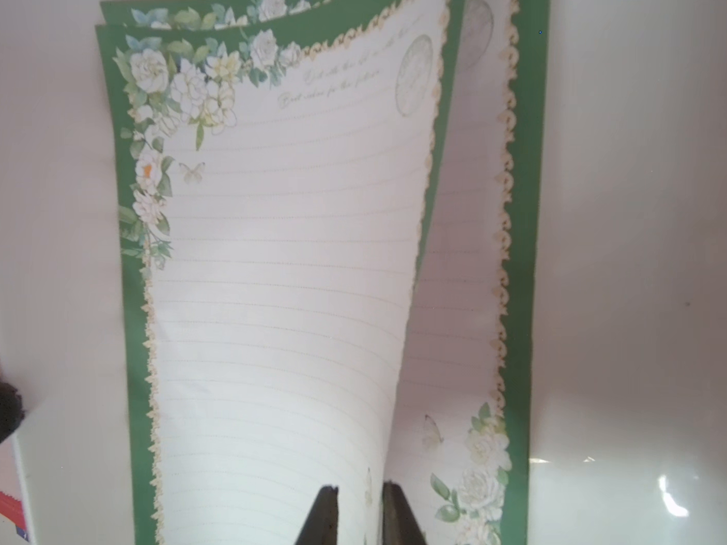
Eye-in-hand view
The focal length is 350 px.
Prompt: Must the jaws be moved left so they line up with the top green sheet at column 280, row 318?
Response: Yes.

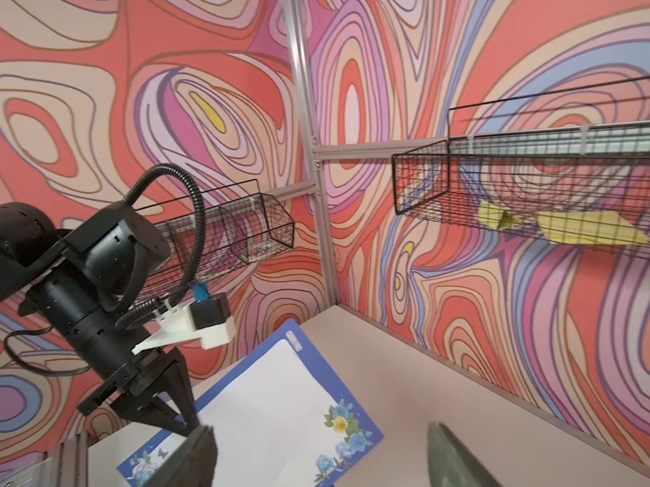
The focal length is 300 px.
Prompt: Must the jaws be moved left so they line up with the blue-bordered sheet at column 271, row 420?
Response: Yes.

